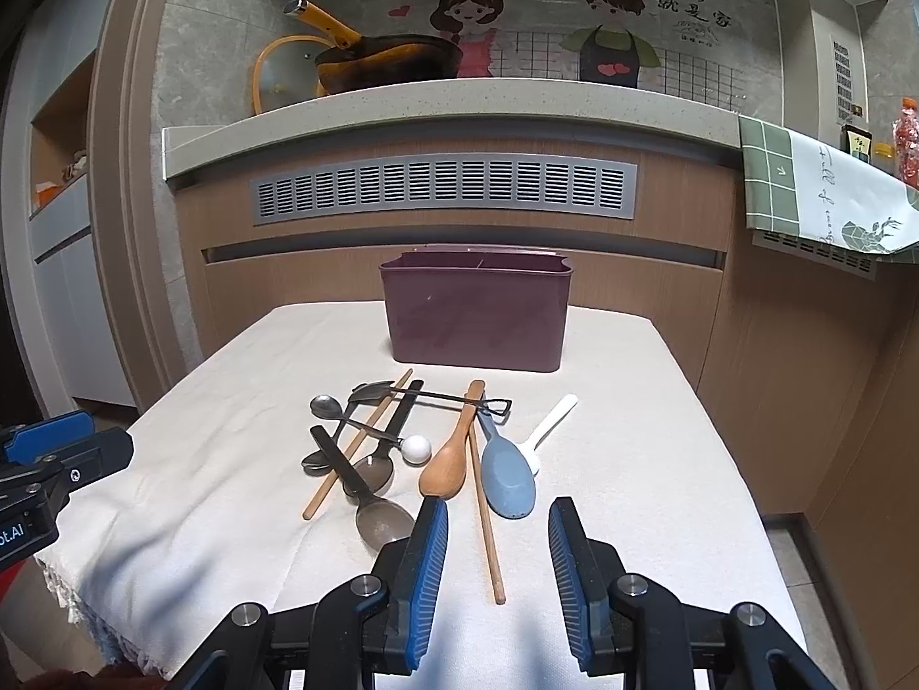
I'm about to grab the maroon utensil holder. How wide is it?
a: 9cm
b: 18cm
b: 18cm
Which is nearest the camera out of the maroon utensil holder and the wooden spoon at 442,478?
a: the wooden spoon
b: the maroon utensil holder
a: the wooden spoon
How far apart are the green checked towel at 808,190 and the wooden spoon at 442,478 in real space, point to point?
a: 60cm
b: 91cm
a: 60cm
